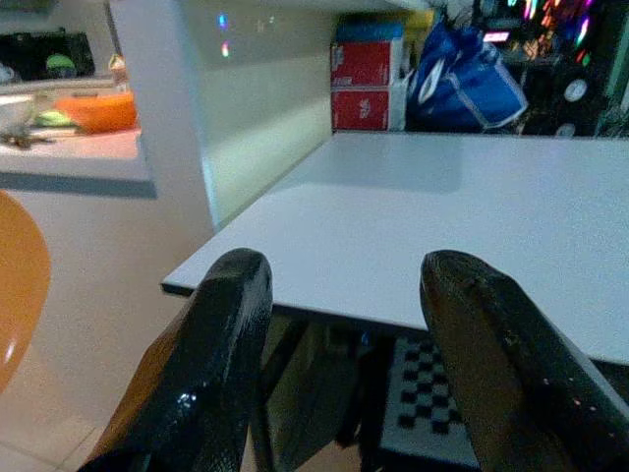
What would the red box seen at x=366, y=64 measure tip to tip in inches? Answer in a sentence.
It comes to about 6.5 inches.
